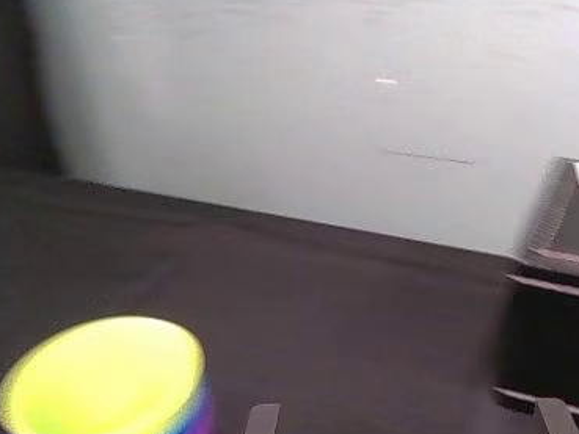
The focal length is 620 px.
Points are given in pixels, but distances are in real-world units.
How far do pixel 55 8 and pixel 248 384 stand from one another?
0.757 meters

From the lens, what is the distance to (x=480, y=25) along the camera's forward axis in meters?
0.625

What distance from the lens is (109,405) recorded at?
24.7 centimetres

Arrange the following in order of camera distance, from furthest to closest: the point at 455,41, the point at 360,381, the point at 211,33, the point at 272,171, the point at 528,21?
the point at 272,171 → the point at 211,33 → the point at 455,41 → the point at 528,21 → the point at 360,381

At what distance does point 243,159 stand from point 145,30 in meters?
0.214

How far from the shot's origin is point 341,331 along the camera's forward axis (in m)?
0.393

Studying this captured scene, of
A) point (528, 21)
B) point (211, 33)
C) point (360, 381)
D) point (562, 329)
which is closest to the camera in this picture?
point (562, 329)

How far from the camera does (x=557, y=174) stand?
13.68 inches

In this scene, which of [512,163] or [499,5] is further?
[512,163]

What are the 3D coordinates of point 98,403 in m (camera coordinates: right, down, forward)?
(-0.072, 0.072, 0.245)

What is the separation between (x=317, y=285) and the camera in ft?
1.443

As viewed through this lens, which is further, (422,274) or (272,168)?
(272,168)

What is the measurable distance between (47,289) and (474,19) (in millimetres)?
473

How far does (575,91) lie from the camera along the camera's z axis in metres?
0.603

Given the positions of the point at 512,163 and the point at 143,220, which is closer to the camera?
the point at 143,220

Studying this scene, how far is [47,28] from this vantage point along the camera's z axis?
3.134 feet

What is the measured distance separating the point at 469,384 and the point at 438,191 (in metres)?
0.429

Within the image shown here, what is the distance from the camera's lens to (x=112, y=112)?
0.968 metres

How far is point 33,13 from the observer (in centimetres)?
86.3

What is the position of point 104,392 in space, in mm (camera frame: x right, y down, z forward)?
(-71, 68, 247)

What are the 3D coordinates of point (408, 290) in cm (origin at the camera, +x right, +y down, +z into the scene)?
(8.3, 5.1, 42.3)

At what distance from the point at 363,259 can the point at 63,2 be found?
2.210 feet

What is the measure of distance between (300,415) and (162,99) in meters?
0.658
